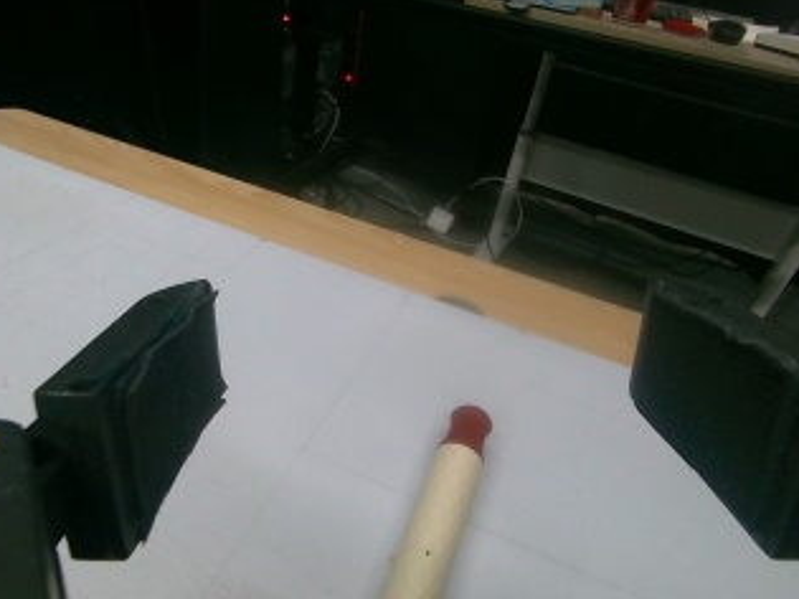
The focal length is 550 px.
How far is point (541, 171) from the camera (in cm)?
160.2
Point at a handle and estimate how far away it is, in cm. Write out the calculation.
Pixel: (442, 503)
Endpoints: (419, 498), (467, 514)
Size in pixels = √((467 - 419)² + (514 - 498)²) = 51 px
Real size ≈ 2.1 cm
Distance = focal length · real size / size in pixels = 550 · 2.1 / 51 = 22.6 cm
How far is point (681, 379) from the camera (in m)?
0.087
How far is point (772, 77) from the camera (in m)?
0.849
